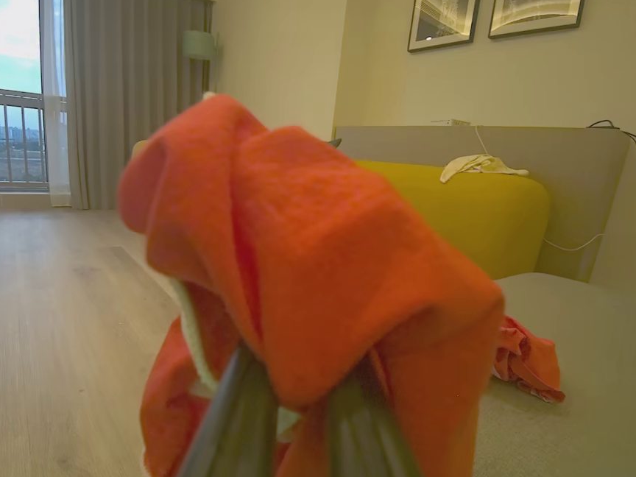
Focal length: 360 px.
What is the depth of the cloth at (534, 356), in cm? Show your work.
True span ≈ 7.7 cm
Opposite edges: (519, 388), (544, 338)
Span in pixels = √((544 − 519)² + (388 − 338)²) = 56 px
Depth = focal length × true span / span in pixels = 360 × 7.7 / 56 = 49.5 cm
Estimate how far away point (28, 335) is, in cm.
116.8
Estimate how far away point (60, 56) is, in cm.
284.2
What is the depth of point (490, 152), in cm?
157.7
